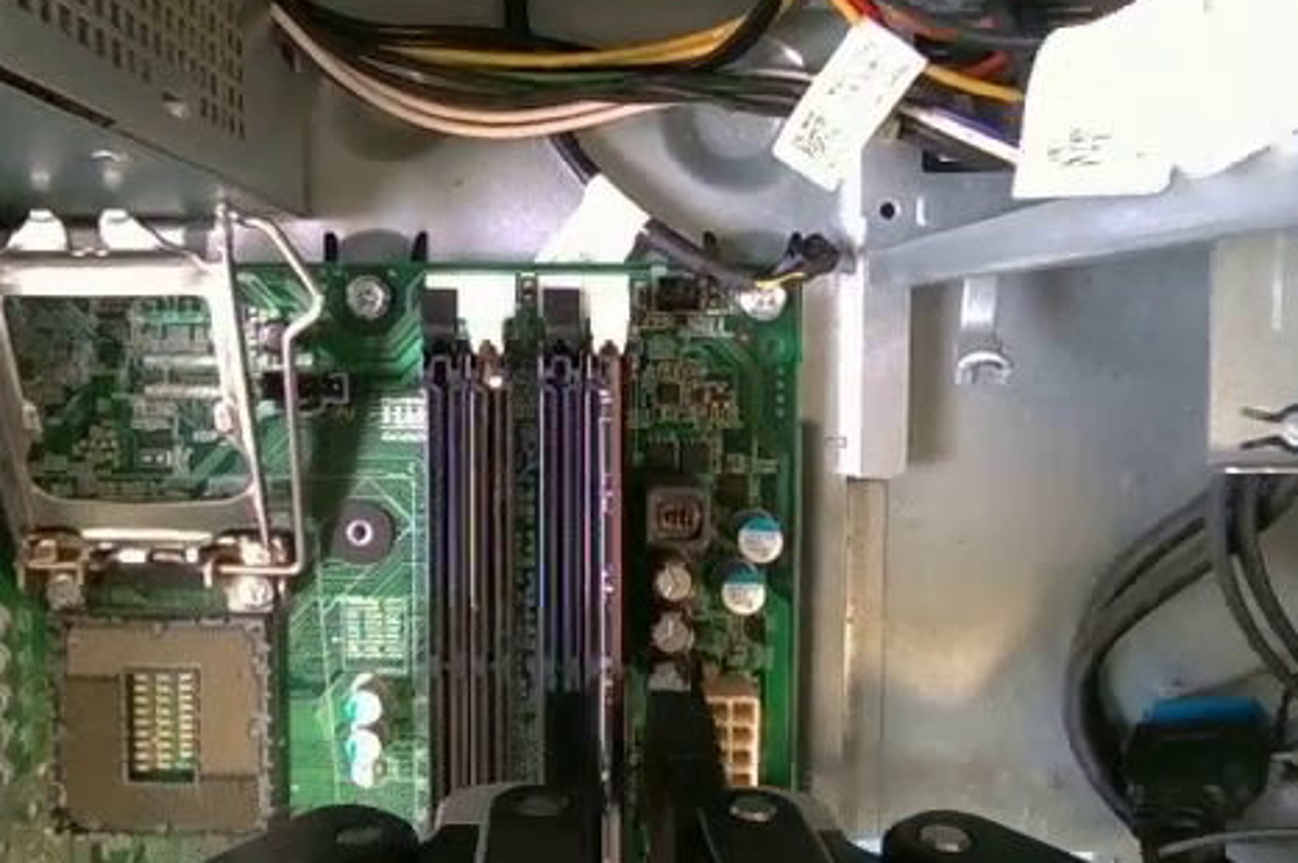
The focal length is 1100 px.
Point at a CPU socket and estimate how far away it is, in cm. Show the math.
Pixel: (160, 702)
Edges: (59, 727), (268, 727)
Apparent size = 268 - 59 = 209 px
Physical size ≈ 4.0 cm
Depth = focal length * physical size / apparent size = 1100 * 4.0 / 209 = 21.1 cm
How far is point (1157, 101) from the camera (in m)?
0.09
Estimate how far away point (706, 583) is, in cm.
20.0
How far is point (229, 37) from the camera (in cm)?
16.5
